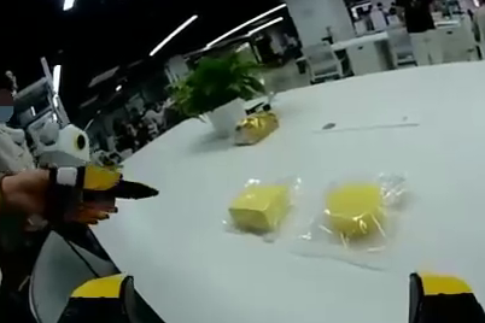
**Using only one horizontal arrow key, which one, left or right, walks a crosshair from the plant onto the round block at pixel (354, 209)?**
right

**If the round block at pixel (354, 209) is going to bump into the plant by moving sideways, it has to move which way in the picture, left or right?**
left

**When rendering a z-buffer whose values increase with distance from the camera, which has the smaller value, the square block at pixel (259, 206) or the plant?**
the square block

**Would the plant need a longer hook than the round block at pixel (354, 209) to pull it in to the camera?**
yes

